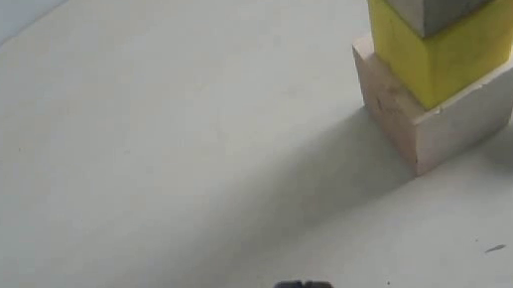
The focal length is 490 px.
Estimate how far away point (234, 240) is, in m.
0.39
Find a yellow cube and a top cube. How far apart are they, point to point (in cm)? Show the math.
Yellow cube: pixel (436, 66), depth ~ 26.8 cm
Top cube: pixel (431, 1), depth ~ 23.0 cm
Difference in the image plane ~ 2.4 cm
Depth difference = 26.8 - 23.0 = 3.8 cm
Straight-line distance = sqrt(difference in the image plane**2 + depth difference**2) = sqrt(2.4**2 + 3.8**2) = 4.5 cm
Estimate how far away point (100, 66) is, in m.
0.50
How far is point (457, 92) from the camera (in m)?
0.30
